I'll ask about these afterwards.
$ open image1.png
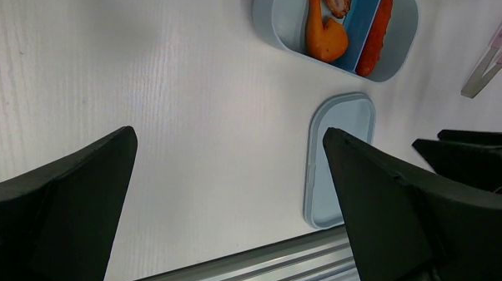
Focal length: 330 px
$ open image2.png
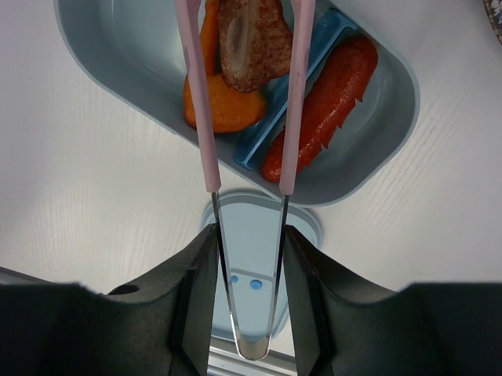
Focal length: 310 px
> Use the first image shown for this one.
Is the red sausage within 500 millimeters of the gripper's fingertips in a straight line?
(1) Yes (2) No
1
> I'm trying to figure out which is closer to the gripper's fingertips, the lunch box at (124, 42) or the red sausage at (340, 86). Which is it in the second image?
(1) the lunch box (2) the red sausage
2
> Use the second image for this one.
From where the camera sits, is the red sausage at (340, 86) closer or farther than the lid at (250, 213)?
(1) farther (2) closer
2
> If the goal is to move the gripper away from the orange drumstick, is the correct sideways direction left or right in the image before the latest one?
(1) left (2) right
1
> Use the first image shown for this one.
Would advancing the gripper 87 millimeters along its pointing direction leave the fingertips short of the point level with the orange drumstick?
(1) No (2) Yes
2
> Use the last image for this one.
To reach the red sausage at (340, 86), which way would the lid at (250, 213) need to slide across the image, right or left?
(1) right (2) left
1
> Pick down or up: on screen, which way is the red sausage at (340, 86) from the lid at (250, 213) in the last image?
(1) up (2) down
1
